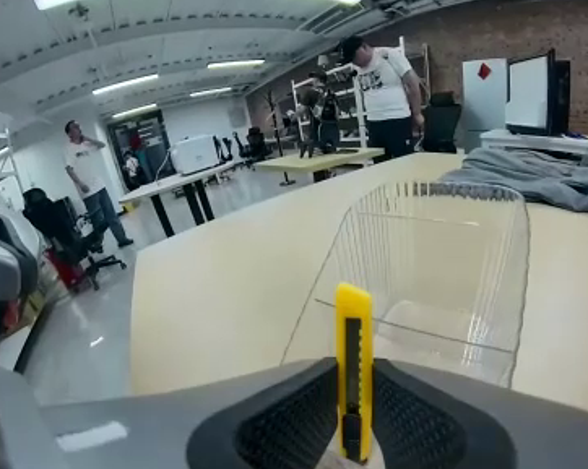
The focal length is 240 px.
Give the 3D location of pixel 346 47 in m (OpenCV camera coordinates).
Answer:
(0.322, -1.426, 1.595)

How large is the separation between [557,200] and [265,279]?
0.532m

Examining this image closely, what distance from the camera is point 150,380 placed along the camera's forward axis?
23.9cm

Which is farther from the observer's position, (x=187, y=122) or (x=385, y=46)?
(x=187, y=122)

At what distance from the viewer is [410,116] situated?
5.697 feet

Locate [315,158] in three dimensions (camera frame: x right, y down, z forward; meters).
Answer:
(0.124, -0.476, 1.504)

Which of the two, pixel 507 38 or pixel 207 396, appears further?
pixel 507 38

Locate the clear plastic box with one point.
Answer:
(447,257)

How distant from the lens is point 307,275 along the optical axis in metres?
0.339

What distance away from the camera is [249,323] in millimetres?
282

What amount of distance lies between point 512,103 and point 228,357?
1.875 metres

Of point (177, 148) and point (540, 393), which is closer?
point (540, 393)

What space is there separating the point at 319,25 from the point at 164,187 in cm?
415.5

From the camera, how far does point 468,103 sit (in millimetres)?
2339

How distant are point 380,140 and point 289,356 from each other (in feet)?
6.799

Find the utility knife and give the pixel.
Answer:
[354, 359]

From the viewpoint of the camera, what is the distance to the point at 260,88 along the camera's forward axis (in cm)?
582.6

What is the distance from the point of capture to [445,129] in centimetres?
230.3

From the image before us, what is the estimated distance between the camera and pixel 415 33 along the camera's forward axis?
3.036 m
